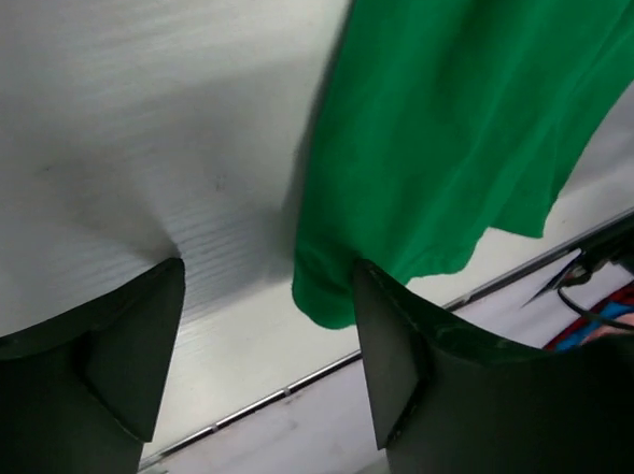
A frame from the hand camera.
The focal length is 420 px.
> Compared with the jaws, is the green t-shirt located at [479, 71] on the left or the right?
right
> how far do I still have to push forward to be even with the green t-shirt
3.4 centimetres
